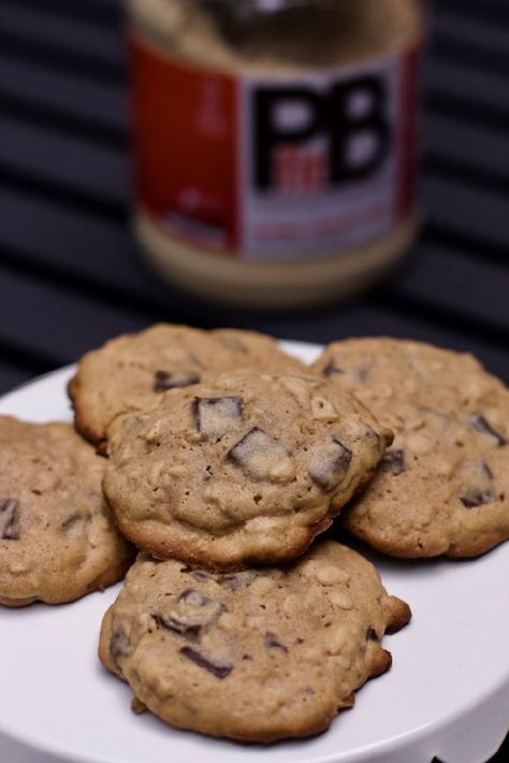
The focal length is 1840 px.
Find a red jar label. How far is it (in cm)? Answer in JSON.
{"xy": [275, 155], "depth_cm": 65.4}
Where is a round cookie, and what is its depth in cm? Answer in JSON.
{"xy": [251, 643], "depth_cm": 41.0}
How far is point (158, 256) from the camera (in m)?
0.71
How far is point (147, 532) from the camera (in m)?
0.43
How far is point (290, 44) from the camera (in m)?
0.64
